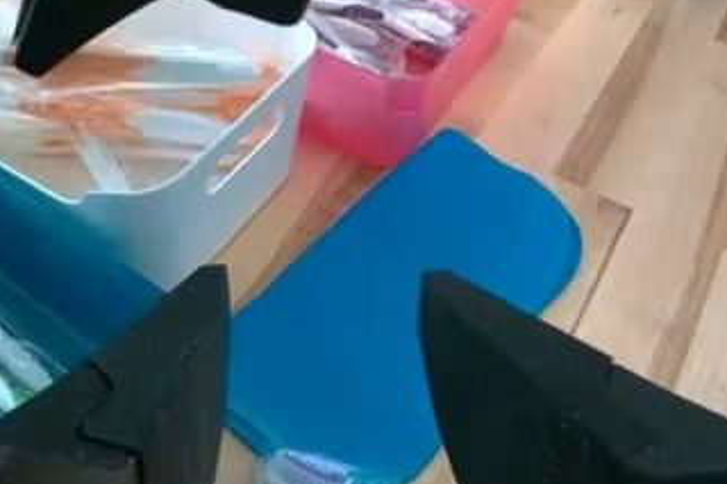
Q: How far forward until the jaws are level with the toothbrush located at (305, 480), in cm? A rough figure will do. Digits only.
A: 11
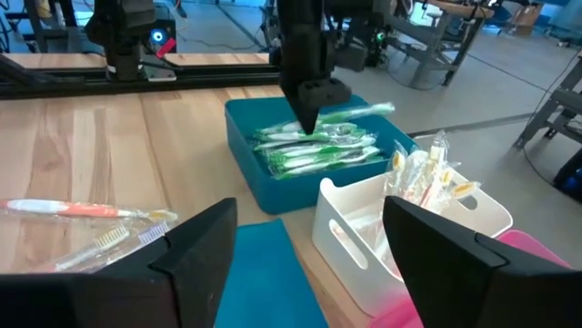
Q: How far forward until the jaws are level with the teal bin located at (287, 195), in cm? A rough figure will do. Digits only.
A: 22
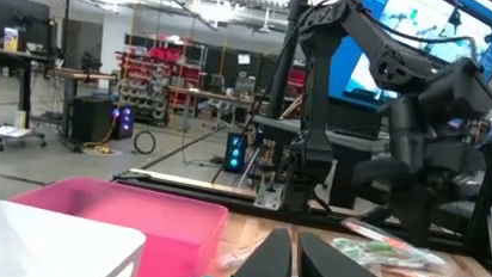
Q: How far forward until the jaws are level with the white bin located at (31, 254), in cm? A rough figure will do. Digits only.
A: 23
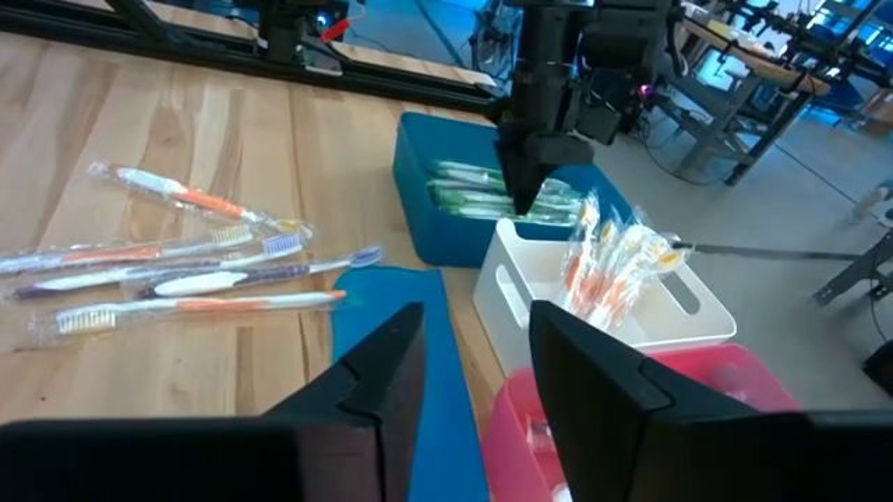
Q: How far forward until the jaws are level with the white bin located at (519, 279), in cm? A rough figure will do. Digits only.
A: 22
